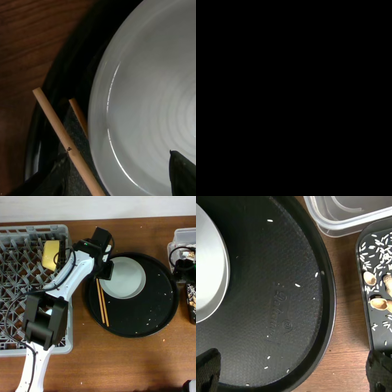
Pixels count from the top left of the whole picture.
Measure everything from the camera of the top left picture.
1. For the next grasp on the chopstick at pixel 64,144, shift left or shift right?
left
